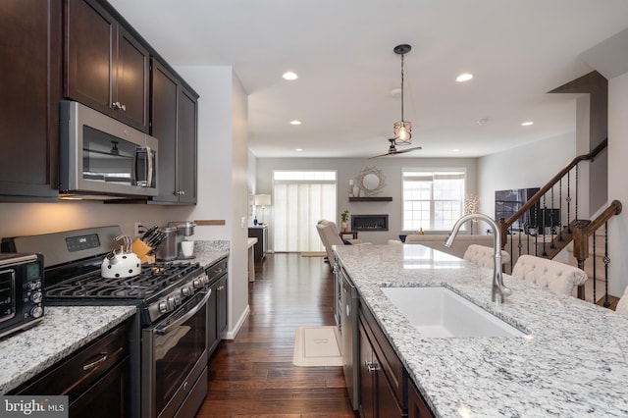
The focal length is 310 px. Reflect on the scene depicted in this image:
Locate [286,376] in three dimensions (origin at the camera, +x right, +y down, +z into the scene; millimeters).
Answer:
(-214, 1283, 2340)

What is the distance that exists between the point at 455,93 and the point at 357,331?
3277 mm

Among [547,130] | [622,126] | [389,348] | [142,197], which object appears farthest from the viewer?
[547,130]

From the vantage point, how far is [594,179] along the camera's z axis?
3893 mm

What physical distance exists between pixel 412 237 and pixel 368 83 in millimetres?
2278

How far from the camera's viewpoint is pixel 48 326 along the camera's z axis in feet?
3.63

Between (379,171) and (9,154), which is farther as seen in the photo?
(379,171)

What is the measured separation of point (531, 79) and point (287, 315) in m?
3.78

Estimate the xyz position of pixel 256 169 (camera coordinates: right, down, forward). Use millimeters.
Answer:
(-1577, -1092, 8383)

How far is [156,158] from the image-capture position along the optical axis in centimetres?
210

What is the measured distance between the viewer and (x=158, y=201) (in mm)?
2205

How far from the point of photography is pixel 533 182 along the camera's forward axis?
20.9 ft

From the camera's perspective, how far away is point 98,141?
5.08ft

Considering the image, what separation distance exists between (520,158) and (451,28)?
5743 mm

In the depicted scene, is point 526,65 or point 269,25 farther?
point 526,65

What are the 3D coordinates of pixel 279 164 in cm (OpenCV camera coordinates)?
(-96, -124, 845)

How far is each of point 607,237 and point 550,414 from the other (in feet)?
11.7

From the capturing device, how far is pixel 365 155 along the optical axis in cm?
806

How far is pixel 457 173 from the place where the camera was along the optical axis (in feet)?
28.3

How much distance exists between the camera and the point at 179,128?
2553 millimetres

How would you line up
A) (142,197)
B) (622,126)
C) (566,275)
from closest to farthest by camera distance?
(566,275), (142,197), (622,126)

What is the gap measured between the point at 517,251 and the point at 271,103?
13.9 feet

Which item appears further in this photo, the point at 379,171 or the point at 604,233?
the point at 379,171
